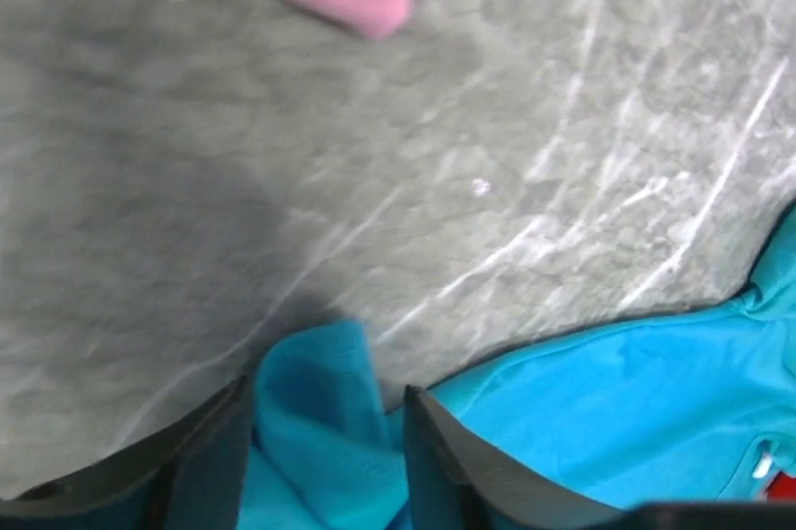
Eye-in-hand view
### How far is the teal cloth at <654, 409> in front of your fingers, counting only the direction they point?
95 mm.

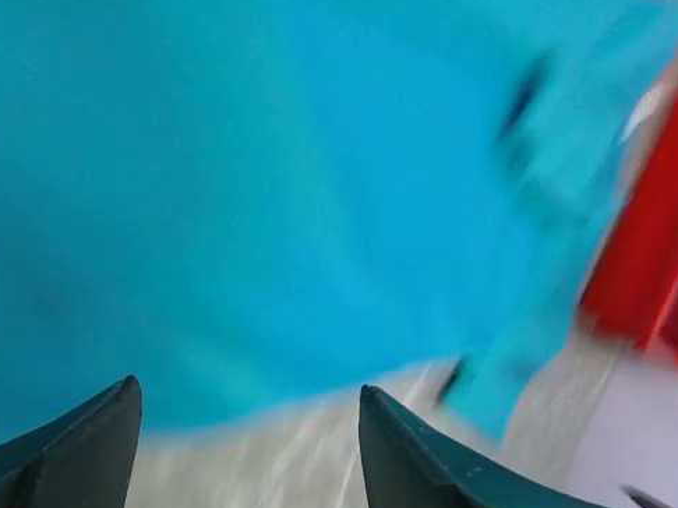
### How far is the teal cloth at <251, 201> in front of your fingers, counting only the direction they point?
131 mm.

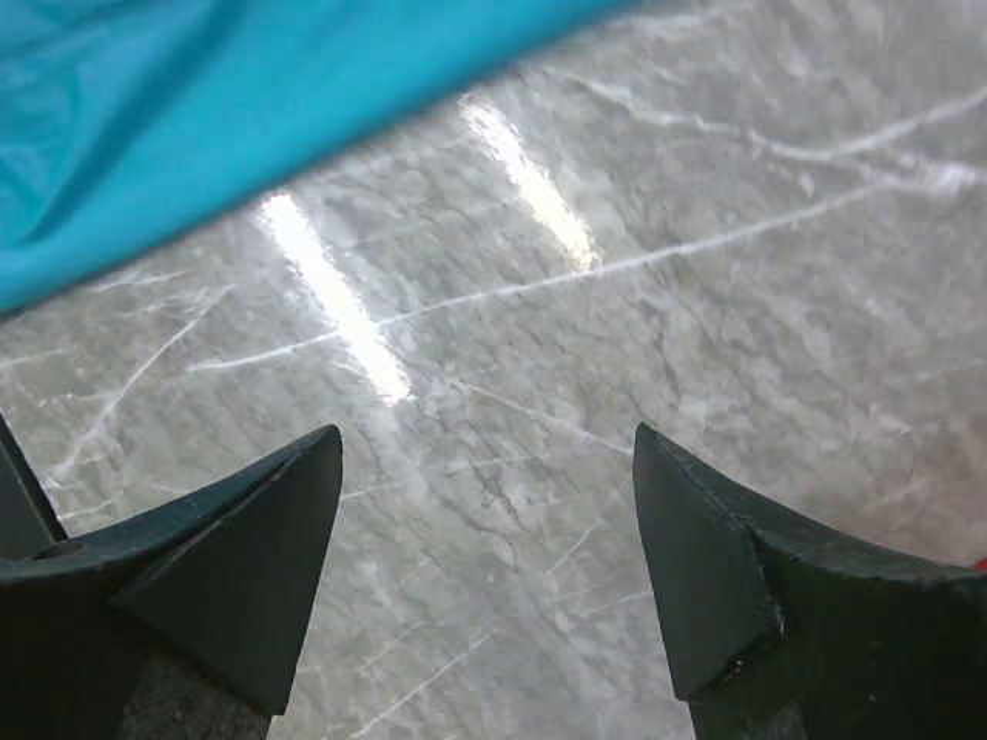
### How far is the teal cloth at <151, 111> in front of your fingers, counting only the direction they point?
211 mm.

